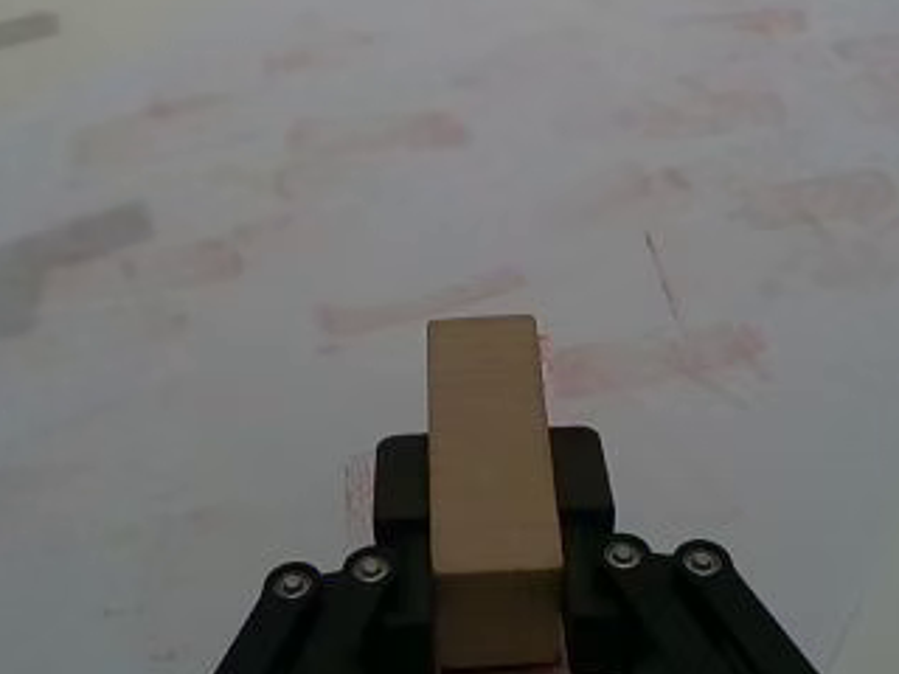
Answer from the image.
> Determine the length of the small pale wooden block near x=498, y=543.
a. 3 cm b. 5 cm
b
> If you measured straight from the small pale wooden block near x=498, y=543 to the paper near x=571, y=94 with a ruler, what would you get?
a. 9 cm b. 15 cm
b
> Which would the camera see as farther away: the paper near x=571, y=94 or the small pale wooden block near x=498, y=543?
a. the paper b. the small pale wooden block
a
